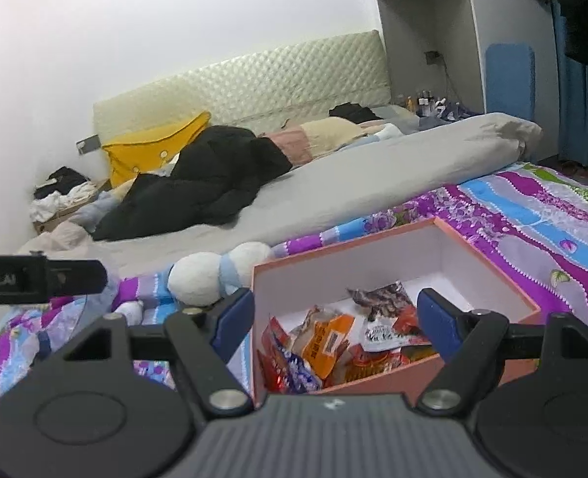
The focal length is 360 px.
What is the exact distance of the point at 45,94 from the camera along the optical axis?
179.4cm

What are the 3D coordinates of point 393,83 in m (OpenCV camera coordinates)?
(0.615, -0.978, 2.084)

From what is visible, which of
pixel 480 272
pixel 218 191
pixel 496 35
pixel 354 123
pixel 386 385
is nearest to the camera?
pixel 386 385

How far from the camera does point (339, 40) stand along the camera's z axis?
1913 mm

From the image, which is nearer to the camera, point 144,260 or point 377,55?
point 144,260

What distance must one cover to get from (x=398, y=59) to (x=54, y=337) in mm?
2256

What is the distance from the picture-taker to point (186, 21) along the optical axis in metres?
1.801

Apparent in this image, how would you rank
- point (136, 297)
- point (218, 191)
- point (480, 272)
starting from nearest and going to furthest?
point (480, 272) < point (136, 297) < point (218, 191)

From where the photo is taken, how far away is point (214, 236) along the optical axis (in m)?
0.929

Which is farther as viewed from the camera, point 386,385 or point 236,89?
point 236,89

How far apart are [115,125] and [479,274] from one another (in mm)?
2080

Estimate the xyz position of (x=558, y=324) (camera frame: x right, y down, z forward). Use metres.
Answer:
(0.064, 0.023, 0.071)

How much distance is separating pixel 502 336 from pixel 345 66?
2179mm

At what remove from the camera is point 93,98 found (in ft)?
6.178

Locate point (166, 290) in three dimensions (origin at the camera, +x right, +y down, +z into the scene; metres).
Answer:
(-0.286, 0.118, 0.775)

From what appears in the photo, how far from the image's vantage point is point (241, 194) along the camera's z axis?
106.6 cm

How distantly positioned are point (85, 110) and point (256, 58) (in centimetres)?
112.7

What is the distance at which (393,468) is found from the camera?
42mm

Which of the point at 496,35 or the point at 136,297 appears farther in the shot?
the point at 496,35

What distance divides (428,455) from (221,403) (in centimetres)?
3.6

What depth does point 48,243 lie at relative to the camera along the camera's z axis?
3.308 ft

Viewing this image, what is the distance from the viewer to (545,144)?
1.988m

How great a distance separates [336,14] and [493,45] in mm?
968
